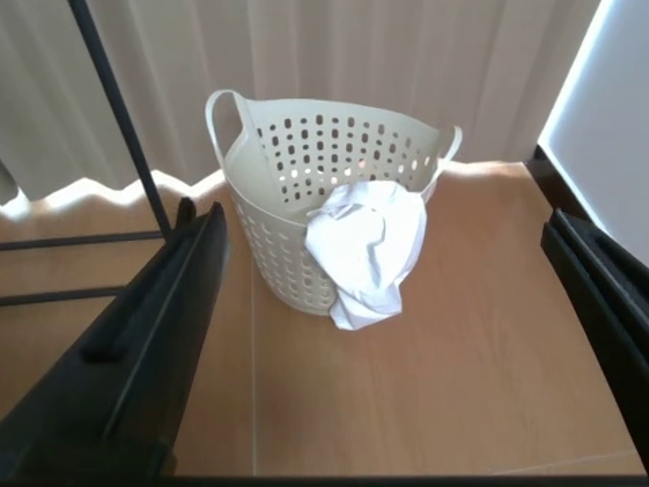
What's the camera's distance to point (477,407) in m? 0.826 metres
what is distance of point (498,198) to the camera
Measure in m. 1.261 metres
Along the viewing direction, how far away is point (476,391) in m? 0.848 metres
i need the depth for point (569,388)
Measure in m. 0.853 metres
